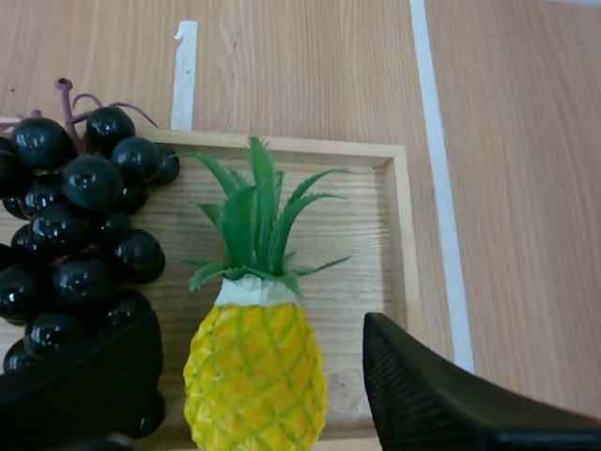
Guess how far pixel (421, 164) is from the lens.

238 mm

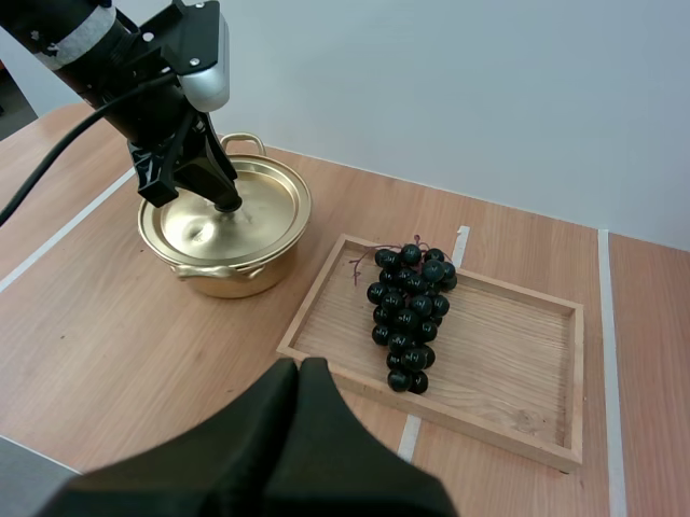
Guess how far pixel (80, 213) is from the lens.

519 mm

